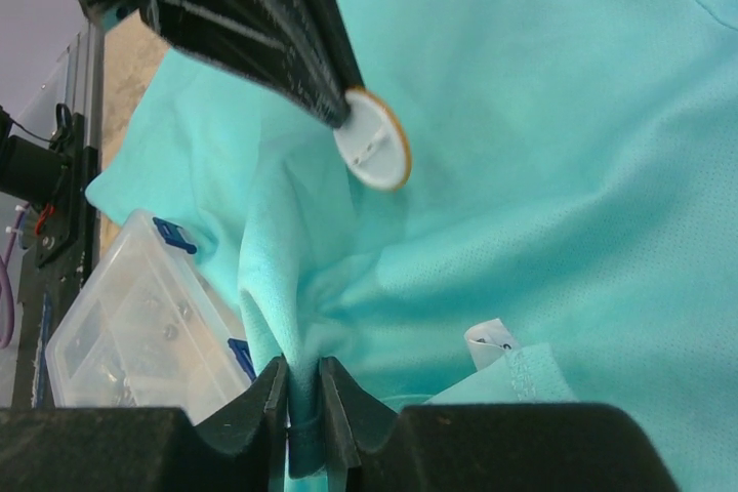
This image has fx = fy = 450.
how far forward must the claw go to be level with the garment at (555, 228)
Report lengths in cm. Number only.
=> 3.3
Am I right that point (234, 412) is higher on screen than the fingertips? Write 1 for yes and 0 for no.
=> 0
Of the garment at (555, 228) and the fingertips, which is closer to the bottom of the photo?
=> the fingertips
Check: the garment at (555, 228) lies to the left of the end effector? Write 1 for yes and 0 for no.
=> 0
